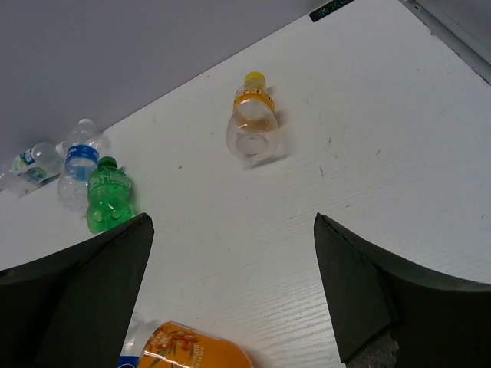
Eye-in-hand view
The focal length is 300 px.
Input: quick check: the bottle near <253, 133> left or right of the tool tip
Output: Right
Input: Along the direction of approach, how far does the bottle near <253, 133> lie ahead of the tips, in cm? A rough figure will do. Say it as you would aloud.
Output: Twenty-one centimetres
